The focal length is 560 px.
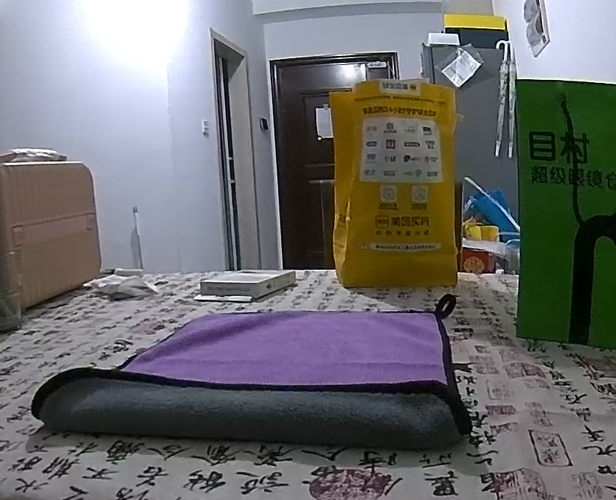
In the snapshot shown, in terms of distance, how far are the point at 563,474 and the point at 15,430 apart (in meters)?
0.366

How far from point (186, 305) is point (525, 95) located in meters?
0.509

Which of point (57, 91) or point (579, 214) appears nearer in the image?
point (579, 214)

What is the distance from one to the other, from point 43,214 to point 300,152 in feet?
14.306

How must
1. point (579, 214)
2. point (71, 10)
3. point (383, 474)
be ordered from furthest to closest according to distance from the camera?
point (71, 10) → point (579, 214) → point (383, 474)

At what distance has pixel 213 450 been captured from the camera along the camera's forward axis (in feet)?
1.032

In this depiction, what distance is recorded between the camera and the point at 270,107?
5.101m

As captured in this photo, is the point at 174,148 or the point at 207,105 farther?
the point at 207,105

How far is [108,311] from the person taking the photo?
0.743 m

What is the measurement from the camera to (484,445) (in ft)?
1.025

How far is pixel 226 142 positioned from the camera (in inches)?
163.73

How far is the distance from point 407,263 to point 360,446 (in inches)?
20.75

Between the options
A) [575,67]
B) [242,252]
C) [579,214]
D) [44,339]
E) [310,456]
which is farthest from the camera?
[242,252]

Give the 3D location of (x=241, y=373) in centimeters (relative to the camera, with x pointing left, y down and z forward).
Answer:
(5.5, 10.1, 44.7)

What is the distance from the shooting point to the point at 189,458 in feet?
1.005

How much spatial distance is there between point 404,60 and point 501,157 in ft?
6.556

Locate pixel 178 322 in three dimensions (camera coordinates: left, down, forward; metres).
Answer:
(0.156, 0.086, 0.655)

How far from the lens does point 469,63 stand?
3.198 m

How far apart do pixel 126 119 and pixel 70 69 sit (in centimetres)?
55.5

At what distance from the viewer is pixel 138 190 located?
3184 mm

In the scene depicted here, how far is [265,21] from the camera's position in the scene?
16.438ft

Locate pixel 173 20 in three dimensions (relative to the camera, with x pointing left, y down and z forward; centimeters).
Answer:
(78.3, -148.4, 323.1)

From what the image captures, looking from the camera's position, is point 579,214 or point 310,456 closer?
point 310,456
